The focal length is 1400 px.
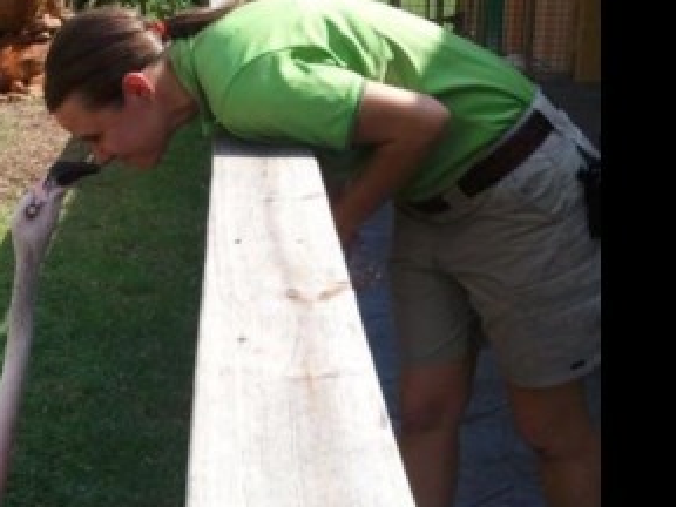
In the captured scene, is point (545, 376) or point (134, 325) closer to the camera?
point (545, 376)

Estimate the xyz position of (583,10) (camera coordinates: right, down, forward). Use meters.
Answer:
(1.62, -1.62, 9.57)

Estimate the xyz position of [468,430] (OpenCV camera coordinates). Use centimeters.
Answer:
(44, 60, 485)

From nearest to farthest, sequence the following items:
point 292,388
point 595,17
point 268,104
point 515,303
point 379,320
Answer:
point 292,388 → point 268,104 → point 515,303 → point 379,320 → point 595,17

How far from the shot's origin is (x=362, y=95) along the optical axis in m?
2.66

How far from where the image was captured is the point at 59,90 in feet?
9.48

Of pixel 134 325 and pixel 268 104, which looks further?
pixel 134 325

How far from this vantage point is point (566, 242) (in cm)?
310

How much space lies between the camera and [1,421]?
2925 mm

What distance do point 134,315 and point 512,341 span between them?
3424mm

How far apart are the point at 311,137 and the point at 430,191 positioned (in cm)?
44

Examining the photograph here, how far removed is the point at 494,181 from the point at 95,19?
913 millimetres

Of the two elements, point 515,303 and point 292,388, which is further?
point 515,303

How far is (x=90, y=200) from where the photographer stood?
27.9 feet

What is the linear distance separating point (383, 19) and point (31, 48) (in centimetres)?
948

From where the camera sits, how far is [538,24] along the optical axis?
10896 mm

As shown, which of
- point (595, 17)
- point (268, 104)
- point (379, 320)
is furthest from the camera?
point (595, 17)

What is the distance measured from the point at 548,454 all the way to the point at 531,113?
2.61 ft

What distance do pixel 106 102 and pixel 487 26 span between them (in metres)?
7.97

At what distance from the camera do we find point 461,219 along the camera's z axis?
3091mm

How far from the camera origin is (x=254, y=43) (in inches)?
106

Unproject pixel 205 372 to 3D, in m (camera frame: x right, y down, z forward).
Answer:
(-0.17, 0.15, 1.76)

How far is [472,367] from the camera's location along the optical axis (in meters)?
3.41
